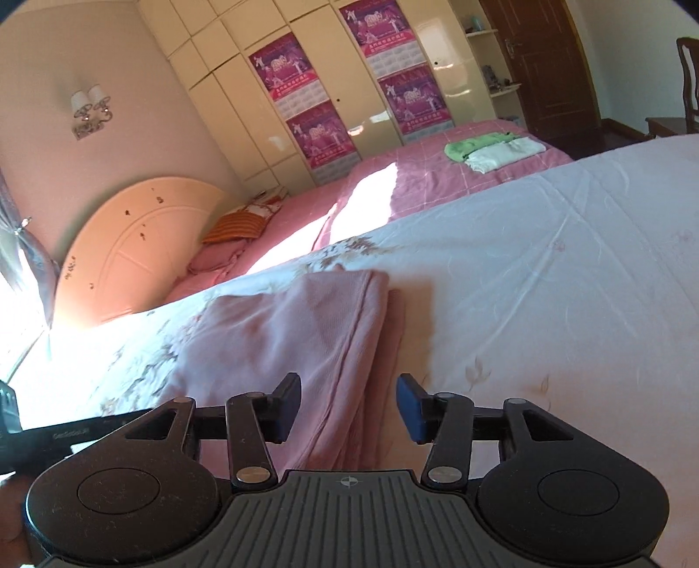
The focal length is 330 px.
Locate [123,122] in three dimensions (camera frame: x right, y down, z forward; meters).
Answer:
(-1.427, -1.126, 1.445)

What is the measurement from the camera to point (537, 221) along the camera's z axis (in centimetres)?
28.4

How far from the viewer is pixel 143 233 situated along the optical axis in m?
1.500

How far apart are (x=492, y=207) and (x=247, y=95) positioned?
2403 millimetres

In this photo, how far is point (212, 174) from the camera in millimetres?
2191

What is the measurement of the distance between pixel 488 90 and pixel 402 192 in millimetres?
1493

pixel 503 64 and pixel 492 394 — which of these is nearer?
pixel 492 394

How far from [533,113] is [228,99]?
2486 millimetres

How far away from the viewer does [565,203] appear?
281 mm

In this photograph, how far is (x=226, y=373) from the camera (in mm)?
283

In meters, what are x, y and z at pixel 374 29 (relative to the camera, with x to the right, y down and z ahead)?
(0.151, -1.836, 1.631)

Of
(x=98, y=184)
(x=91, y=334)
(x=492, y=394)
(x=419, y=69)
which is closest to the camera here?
(x=492, y=394)

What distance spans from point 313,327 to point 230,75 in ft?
8.308

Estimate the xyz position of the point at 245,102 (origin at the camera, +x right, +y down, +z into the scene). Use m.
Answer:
(-0.800, -1.516, 2.045)

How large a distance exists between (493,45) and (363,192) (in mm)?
1984

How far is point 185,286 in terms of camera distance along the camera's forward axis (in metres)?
1.546

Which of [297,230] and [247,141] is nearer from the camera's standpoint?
[297,230]

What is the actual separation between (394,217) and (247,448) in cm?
101.6

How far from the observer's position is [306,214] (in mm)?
1671

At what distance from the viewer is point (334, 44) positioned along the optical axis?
173.0 centimetres

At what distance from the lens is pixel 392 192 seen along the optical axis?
1208 mm

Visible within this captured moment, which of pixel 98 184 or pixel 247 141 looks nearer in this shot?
pixel 98 184

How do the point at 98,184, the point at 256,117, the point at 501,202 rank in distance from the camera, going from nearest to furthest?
the point at 501,202 < the point at 98,184 < the point at 256,117
